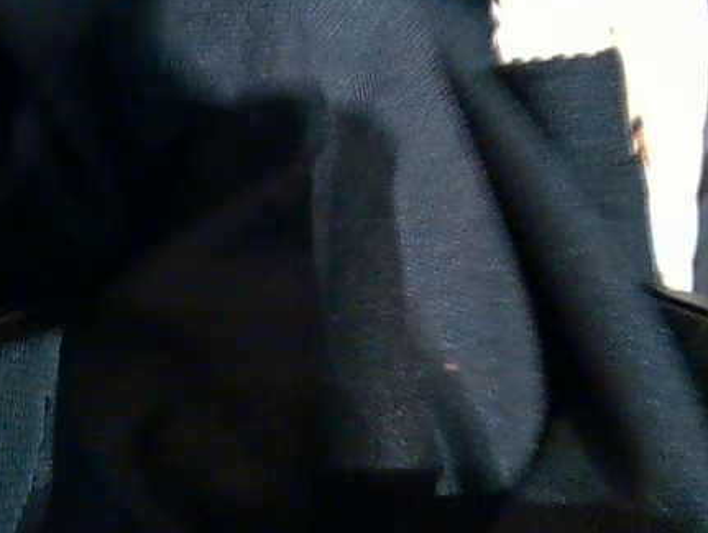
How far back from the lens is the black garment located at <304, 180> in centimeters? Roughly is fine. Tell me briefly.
Its depth is about 8 cm.

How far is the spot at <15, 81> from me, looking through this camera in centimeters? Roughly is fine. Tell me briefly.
Depth: 8 cm.

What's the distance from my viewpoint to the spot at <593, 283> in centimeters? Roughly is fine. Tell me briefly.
Close to 8 cm.

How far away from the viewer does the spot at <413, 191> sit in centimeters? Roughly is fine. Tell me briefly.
Approximately 8 cm.

